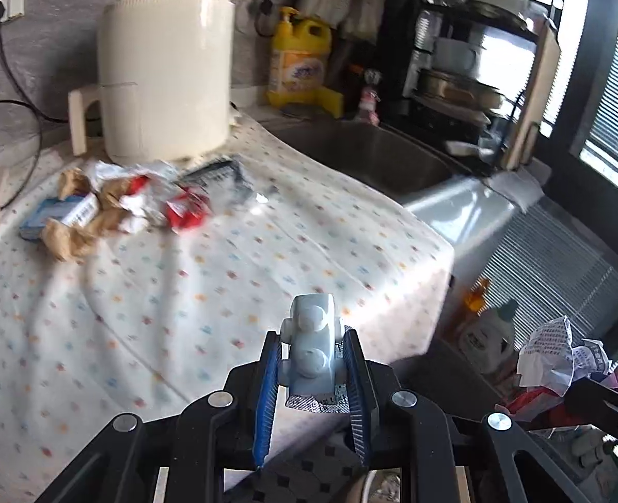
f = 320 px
camera range to the surface at 284,369: 10.8 centimetres
nearer to lens (the surface at 422,364 / the surface at 214,306): the surface at 214,306
sensor-to-surface at 54,176 distance: 37.9 centimetres
distance the surface at 120,71 to the surface at 214,306: 33.2 centimetres
the surface at 412,61 minus the surface at 120,71 depth: 36.6 centimetres
